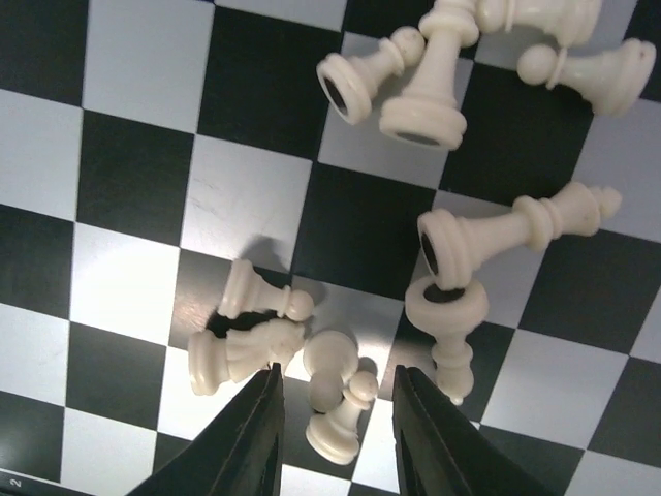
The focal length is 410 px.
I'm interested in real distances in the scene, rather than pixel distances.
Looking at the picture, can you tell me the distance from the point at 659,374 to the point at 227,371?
0.386 feet

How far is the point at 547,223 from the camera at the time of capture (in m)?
0.09

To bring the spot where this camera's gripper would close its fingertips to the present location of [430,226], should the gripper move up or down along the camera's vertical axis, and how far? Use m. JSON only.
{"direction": "up", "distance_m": 0.038}

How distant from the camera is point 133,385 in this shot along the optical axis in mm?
126

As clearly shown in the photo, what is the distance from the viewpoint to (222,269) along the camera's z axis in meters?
0.11

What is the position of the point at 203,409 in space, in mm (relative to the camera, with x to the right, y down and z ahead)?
(-38, 50, 125)

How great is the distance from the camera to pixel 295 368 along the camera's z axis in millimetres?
119

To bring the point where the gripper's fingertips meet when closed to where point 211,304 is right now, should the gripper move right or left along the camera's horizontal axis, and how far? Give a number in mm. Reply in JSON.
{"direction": "left", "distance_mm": 36}

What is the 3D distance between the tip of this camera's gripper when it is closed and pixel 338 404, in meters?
0.02

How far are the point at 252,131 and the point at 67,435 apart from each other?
11.8 centimetres

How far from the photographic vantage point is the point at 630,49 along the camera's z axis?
82mm

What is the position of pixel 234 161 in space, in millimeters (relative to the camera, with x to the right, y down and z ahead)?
(-24, -23, 106)

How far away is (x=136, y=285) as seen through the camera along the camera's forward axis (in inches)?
4.61

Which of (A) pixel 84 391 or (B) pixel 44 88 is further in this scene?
(A) pixel 84 391

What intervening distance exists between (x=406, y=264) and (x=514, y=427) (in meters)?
0.06

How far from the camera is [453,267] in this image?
9.1 cm

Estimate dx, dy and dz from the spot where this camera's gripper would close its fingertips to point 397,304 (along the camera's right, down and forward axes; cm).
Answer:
(1.7, -1.8, 1.6)

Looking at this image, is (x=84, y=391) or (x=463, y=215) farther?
(x=84, y=391)

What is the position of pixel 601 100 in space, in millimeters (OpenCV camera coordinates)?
(60, -32, 87)

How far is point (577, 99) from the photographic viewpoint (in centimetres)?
9.6

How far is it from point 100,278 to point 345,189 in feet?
0.25

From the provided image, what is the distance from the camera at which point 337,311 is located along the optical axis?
0.11 meters

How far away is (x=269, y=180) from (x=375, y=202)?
2.8cm

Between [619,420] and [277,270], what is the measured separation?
10.6cm
